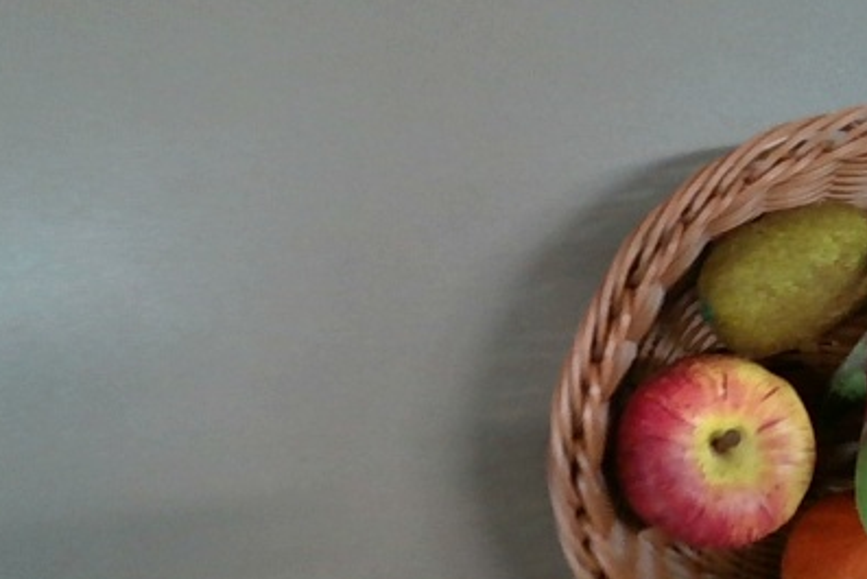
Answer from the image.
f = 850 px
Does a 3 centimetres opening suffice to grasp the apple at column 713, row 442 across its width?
nope

